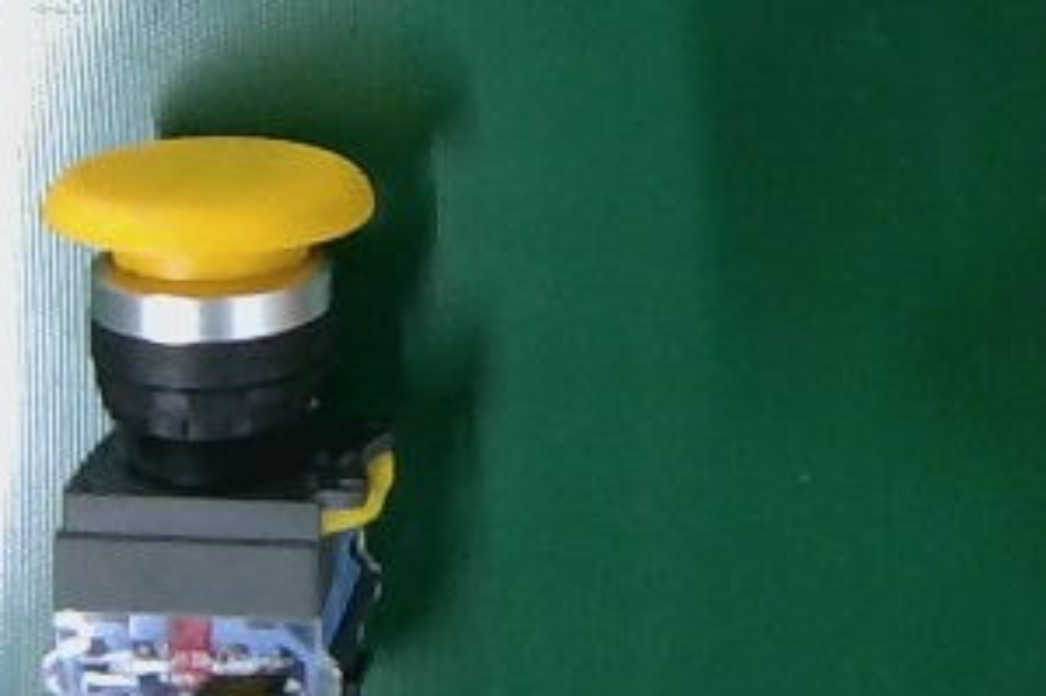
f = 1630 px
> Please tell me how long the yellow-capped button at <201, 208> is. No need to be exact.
It measures roughly 4 cm.
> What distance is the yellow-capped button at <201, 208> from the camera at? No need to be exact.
Roughly 19 cm from the viewpoint.
